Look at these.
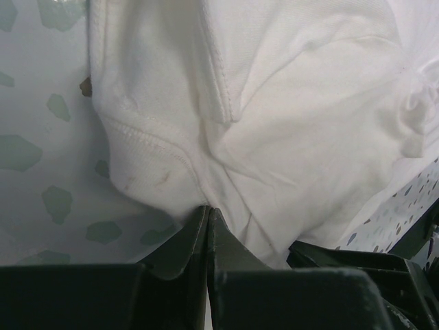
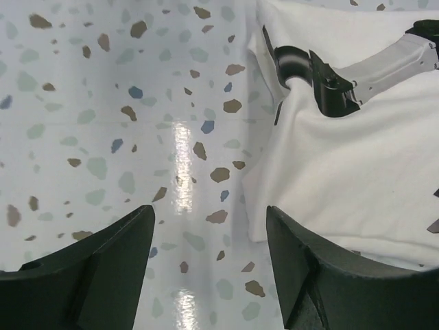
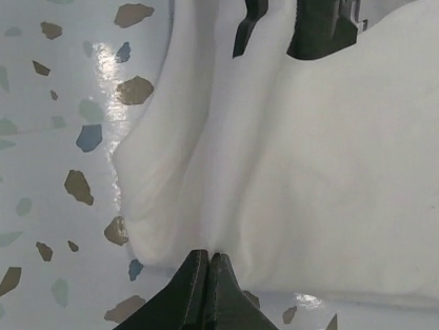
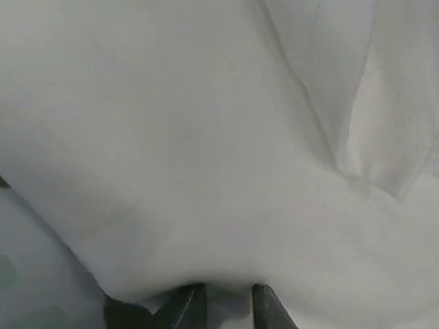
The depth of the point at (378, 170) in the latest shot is 17.2 centimetres.
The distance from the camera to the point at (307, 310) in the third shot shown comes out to 21.1 centimetres.
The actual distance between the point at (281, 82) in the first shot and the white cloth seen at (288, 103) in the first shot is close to 1.2 centimetres.
